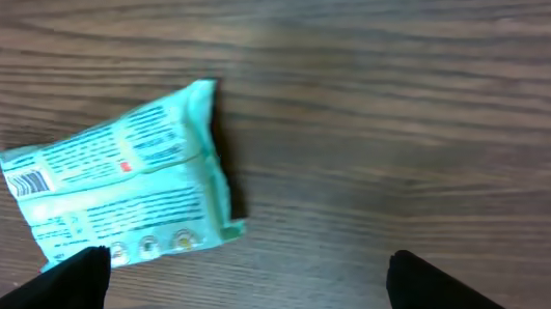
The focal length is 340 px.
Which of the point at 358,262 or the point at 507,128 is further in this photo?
the point at 358,262

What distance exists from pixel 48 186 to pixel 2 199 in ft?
0.188

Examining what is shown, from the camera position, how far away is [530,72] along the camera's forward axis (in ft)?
0.491

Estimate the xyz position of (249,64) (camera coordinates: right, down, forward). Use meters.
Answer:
(-0.012, -0.042, 0.157)

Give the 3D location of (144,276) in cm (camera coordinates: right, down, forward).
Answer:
(-7.7, 7.2, 19.5)

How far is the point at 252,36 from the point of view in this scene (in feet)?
0.502

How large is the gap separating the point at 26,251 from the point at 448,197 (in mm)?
242

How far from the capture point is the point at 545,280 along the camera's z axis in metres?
0.176

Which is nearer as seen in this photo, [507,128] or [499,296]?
[507,128]

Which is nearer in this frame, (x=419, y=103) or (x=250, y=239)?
(x=419, y=103)

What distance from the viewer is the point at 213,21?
0.499 ft

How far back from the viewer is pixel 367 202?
0.172 meters

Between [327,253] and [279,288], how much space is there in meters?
0.035

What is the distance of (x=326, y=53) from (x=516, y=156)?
0.098 meters

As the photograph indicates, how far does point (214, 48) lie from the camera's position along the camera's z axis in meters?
0.155

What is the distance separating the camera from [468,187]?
0.166 metres

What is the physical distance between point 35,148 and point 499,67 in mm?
216

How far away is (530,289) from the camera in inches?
7.02

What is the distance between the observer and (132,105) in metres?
0.166

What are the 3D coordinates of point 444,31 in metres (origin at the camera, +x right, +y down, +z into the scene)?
(0.072, -0.053, 0.147)

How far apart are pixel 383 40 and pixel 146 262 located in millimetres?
172
